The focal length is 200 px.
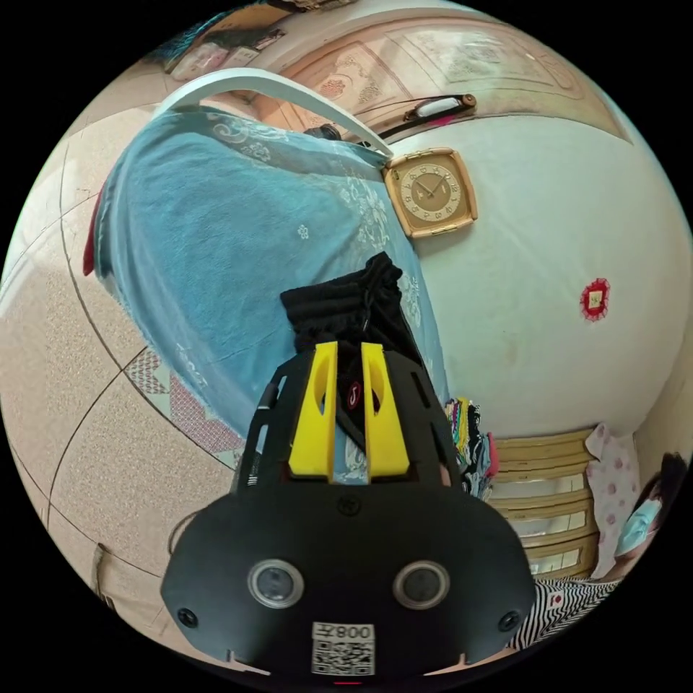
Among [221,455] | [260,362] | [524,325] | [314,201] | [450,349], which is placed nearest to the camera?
[260,362]

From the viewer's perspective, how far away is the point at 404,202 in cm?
80.7

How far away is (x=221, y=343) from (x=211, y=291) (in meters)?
0.058

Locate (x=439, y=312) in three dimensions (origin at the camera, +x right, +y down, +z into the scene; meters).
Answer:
(0.570, -0.252, 1.215)

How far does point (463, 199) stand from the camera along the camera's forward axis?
73.4 cm

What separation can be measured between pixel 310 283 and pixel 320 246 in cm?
8.9

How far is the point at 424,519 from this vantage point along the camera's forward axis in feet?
0.139

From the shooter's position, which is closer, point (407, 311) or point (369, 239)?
point (369, 239)

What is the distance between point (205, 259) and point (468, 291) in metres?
1.248

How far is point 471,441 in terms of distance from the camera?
3.680 feet

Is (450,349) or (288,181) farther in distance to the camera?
(450,349)

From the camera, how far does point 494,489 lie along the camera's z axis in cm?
134.1

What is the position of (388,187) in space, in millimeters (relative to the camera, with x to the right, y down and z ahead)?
(179, -770, 754)

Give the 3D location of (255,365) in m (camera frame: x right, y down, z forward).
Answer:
(-0.116, 0.016, 0.231)

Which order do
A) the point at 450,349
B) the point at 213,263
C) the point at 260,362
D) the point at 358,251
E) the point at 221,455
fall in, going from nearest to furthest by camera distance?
the point at 213,263
the point at 260,362
the point at 358,251
the point at 221,455
the point at 450,349

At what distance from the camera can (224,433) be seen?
0.678 metres

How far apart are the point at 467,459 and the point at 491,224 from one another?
150.1 centimetres

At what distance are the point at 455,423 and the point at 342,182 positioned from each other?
142.0 centimetres

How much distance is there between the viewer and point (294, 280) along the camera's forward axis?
281 mm

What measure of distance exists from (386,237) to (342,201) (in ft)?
0.927

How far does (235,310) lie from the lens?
0.206 meters

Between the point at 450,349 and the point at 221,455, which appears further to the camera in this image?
the point at 450,349

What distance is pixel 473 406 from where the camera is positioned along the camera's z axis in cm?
125.8
